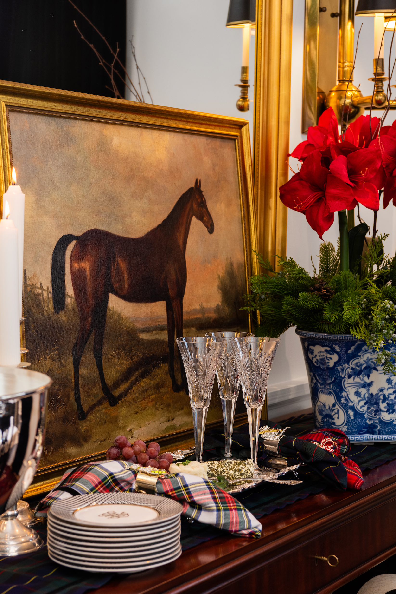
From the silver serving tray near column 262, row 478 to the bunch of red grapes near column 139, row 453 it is 21.0 cm.
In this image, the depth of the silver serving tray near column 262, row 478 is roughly 149.0 cm.
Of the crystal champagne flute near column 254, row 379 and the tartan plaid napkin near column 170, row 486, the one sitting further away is the crystal champagne flute.
